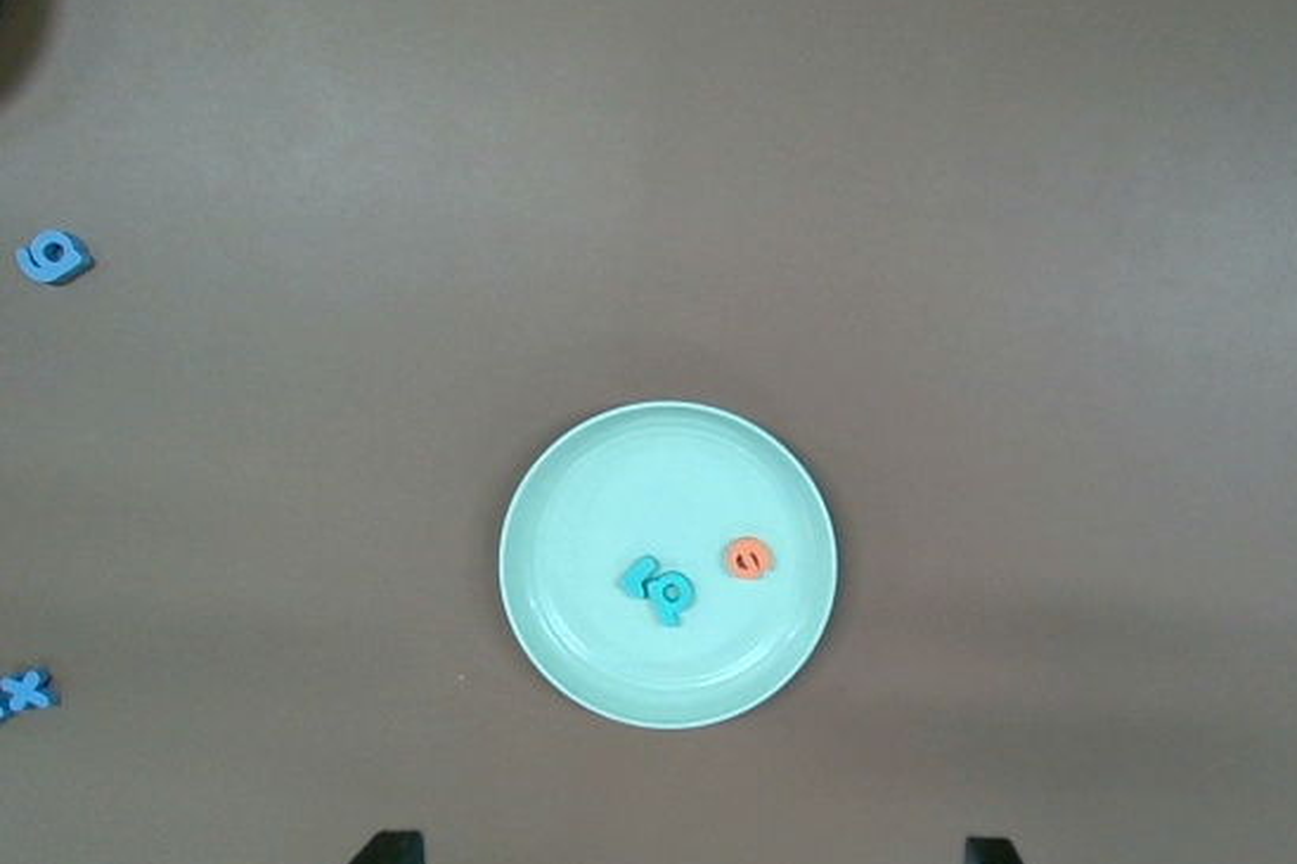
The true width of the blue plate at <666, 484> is 20 cm.
